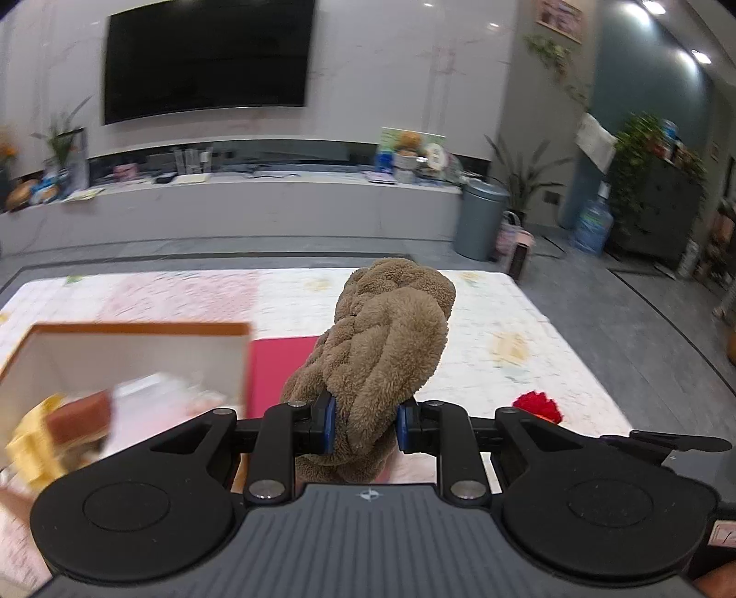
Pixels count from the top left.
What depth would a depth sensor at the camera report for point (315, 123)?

about 168cm

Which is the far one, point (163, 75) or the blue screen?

not in this picture

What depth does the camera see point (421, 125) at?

about 179cm

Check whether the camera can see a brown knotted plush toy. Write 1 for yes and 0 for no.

1

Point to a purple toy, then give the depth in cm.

no purple toy in this image

